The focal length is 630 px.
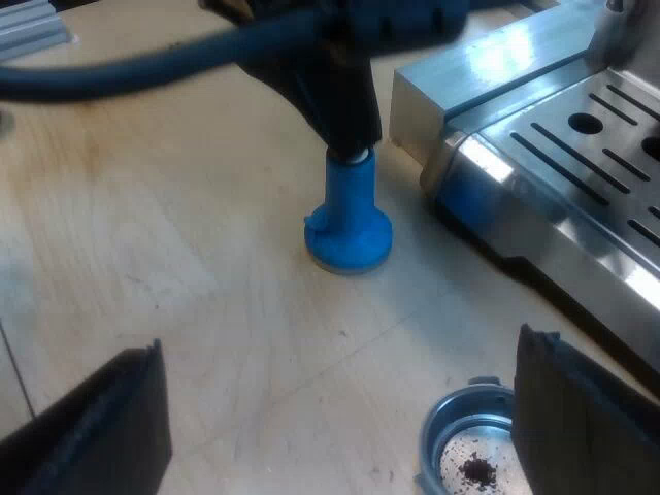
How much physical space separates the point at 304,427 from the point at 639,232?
0.185 meters

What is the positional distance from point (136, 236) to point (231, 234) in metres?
0.055

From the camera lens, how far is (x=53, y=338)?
1.072ft

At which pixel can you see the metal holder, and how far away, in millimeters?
[466,446], 275 millimeters

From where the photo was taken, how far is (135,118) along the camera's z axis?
447 mm

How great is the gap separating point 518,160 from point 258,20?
0.587ft

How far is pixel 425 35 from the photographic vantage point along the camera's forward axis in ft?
0.677

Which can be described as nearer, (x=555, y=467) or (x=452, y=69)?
(x=555, y=467)

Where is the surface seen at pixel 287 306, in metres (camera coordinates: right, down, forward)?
(-0.028, 0.026, 0.342)

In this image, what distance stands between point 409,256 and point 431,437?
12.7cm

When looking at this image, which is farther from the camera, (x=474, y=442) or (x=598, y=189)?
(x=598, y=189)

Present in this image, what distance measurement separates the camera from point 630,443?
78mm

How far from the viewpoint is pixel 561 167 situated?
331 mm

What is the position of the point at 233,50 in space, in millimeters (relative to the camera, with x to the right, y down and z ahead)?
(-32, -64, 195)

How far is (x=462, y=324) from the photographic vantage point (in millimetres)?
336

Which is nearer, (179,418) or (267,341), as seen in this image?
(179,418)

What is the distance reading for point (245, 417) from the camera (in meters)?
0.300

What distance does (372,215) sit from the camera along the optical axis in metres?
0.350
